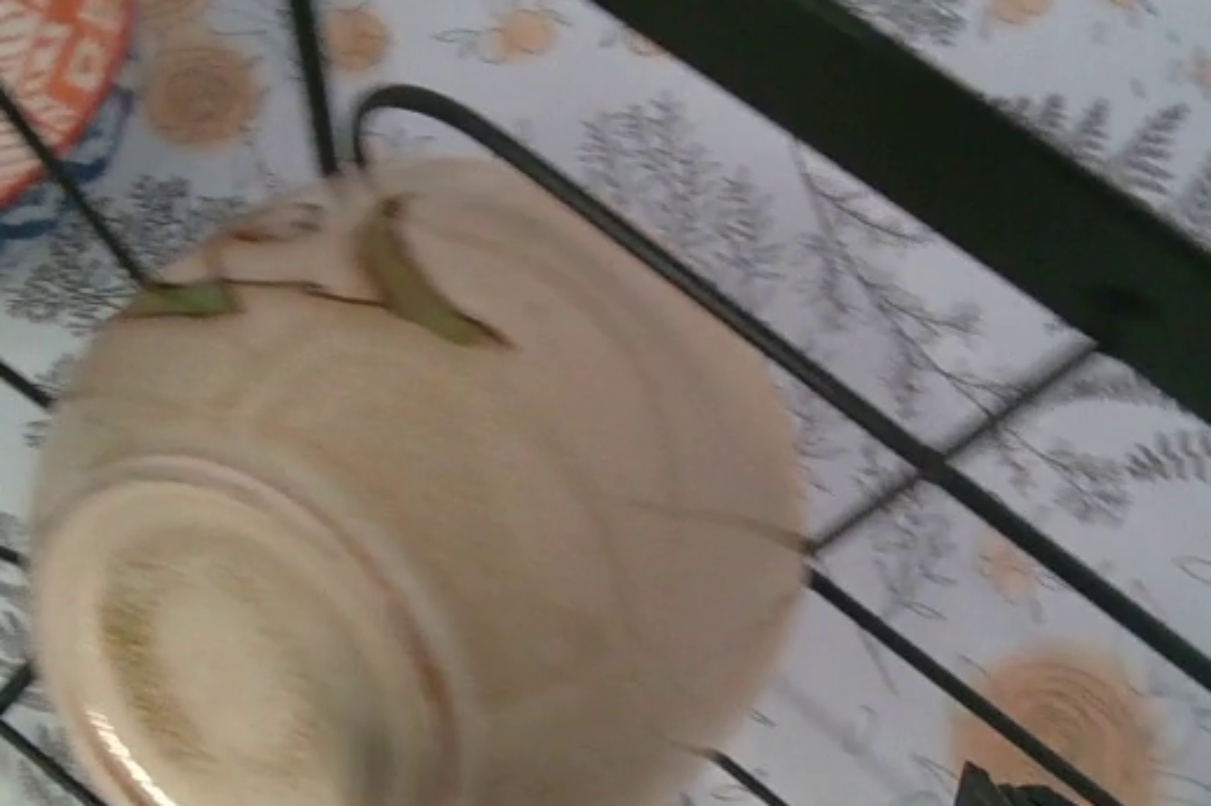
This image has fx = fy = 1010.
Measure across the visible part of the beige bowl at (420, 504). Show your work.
True span ≈ 9.5 cm
Edges: (106, 330), (695, 772)
Span in pixels = √((695 − 106)² + (772 − 330)²) = 736 px
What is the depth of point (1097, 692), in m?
0.224
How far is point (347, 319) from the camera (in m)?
0.114
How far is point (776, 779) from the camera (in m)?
0.217
